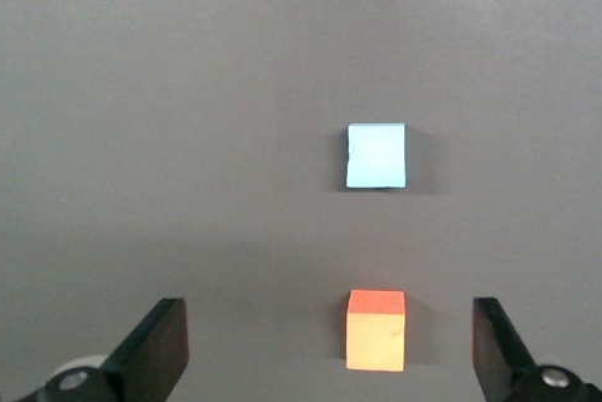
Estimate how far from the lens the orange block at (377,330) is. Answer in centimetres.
~50.4 centimetres.
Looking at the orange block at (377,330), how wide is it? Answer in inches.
~2.4 inches.
